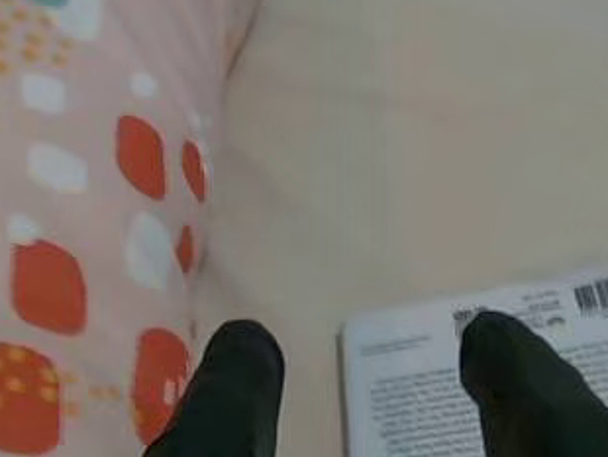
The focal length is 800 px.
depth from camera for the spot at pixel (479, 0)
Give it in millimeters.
Measured from the camera, the spot at pixel (479, 0) is 482 mm away.
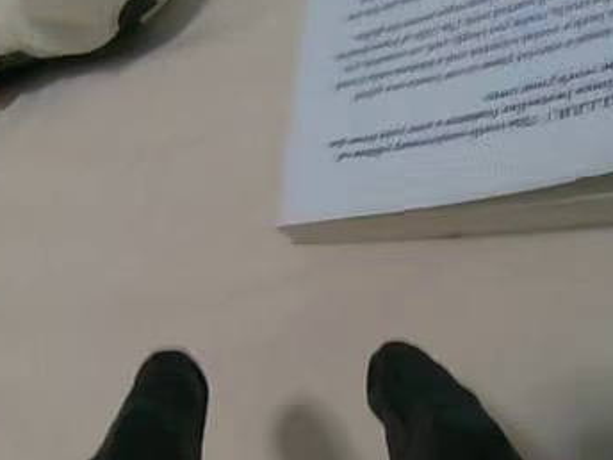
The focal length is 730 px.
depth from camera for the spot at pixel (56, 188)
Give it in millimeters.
Measured from the camera, the spot at pixel (56, 188) is 252 mm away.
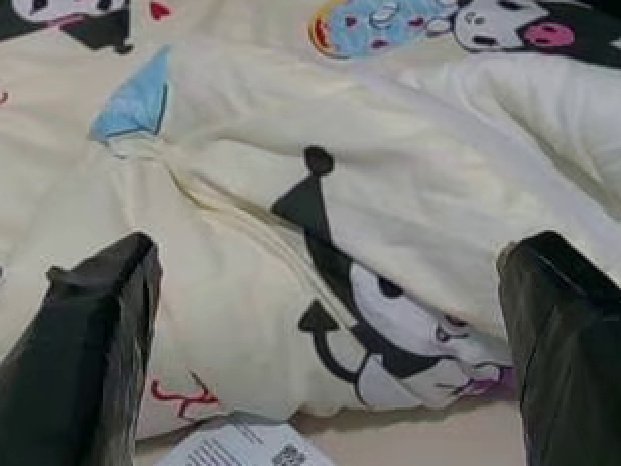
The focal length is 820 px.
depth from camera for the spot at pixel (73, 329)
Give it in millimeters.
Measured from the camera, the spot at pixel (73, 329) is 78 mm away.
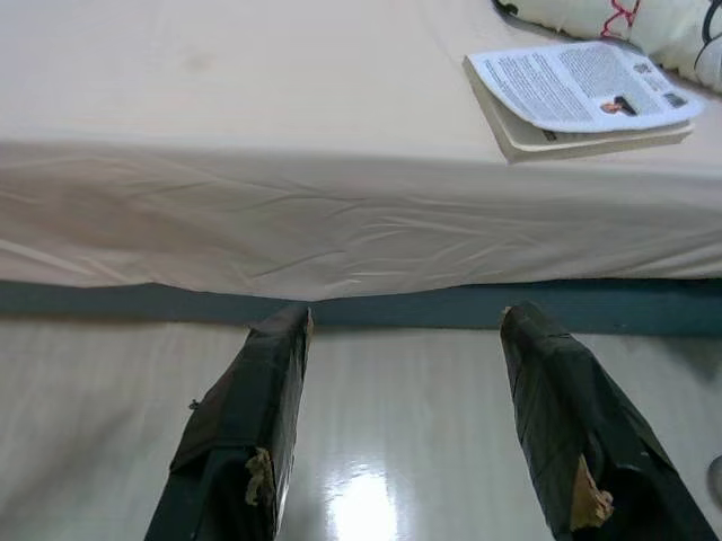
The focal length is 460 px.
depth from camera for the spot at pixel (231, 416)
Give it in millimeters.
Measured from the camera, the spot at pixel (231, 416) is 67 mm away.
